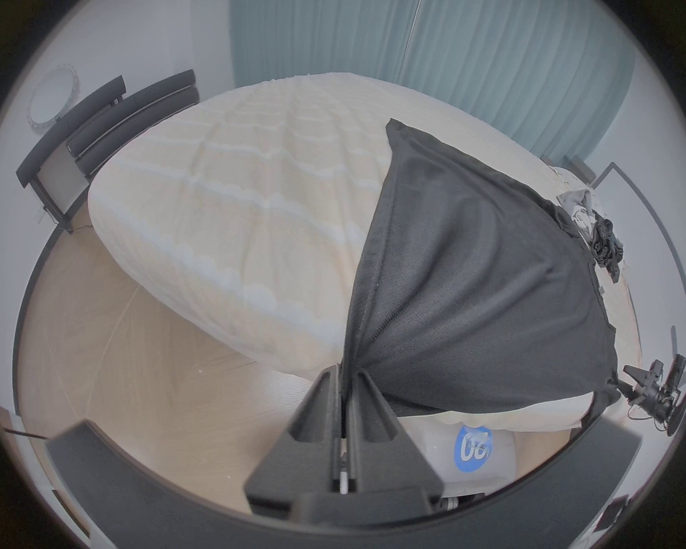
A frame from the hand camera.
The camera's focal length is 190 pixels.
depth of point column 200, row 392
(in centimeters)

about 38.8 cm

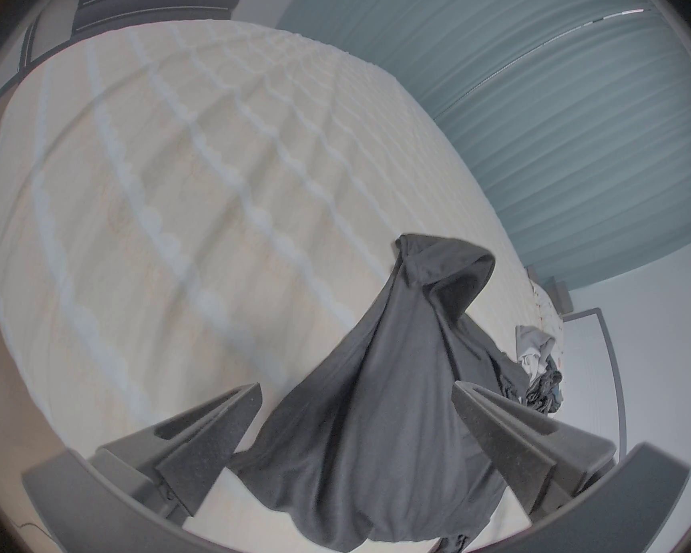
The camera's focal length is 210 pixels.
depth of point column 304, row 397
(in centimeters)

about 13.2 cm

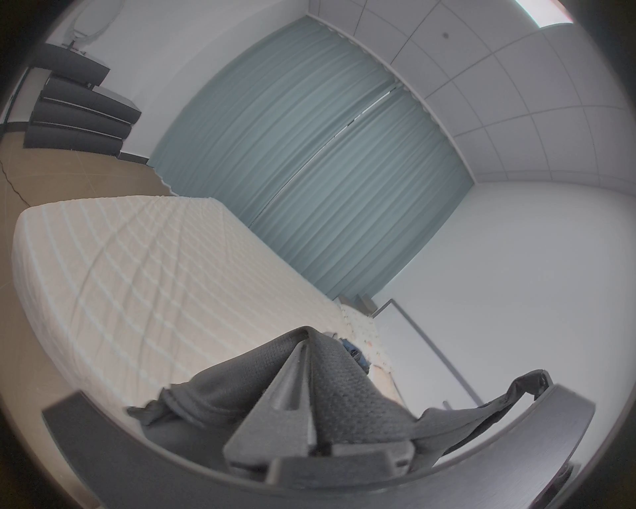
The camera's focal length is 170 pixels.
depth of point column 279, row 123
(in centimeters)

about 151.4 cm

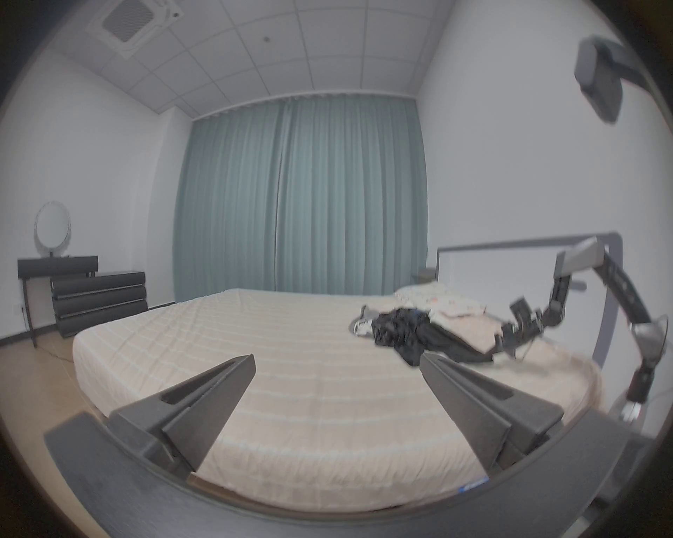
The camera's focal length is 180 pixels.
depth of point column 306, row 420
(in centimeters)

about 31.3 cm

